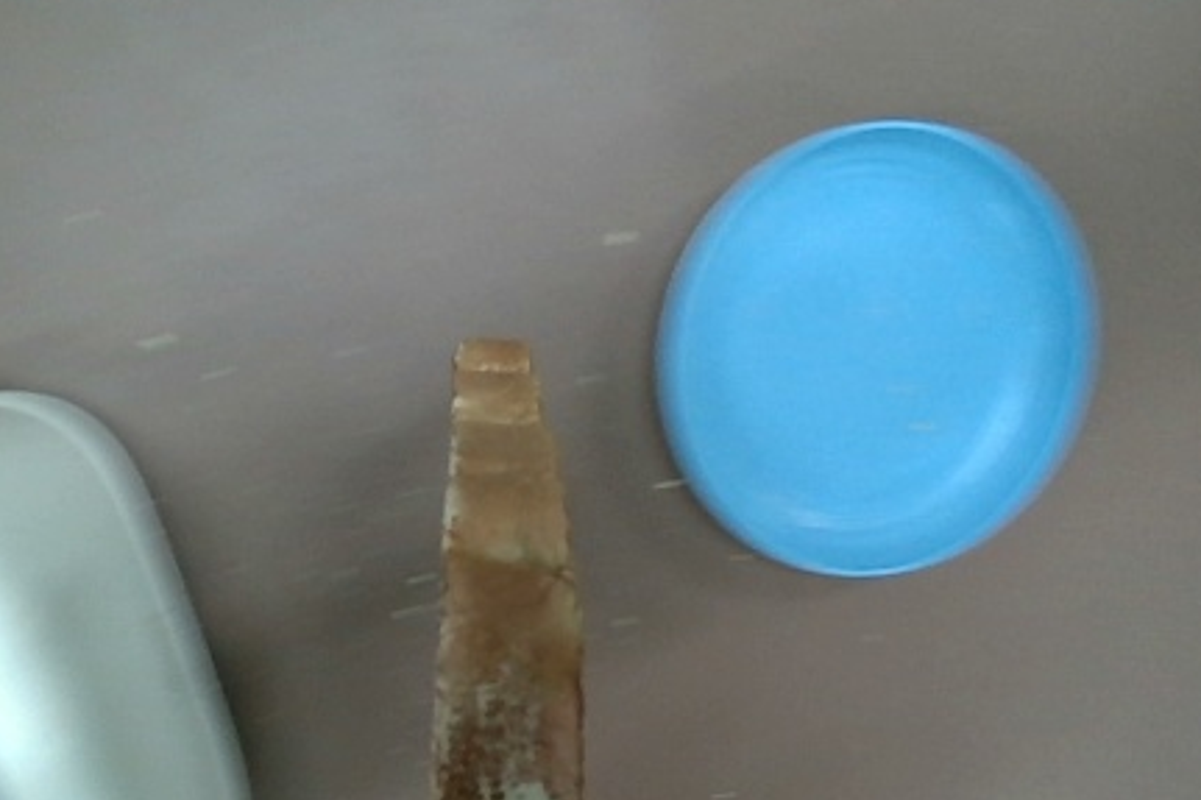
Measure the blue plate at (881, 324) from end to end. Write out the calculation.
Physical size ≈ 20.0 cm
Opposite edges: (877, 124), (877, 572)
Size in the image = 572 − 124 = 448 px
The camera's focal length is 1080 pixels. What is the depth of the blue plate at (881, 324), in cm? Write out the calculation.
Depth = focal length × physical size / size in the image = 1080 × 20.0 / 448 = 48.2 cm
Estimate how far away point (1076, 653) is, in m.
0.56
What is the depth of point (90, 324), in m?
0.43
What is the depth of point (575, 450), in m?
0.48
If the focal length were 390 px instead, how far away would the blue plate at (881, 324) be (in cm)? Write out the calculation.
Depth = focal length × physical size / size in the image = 390 × 20.0 / 448 = 17.4 cm
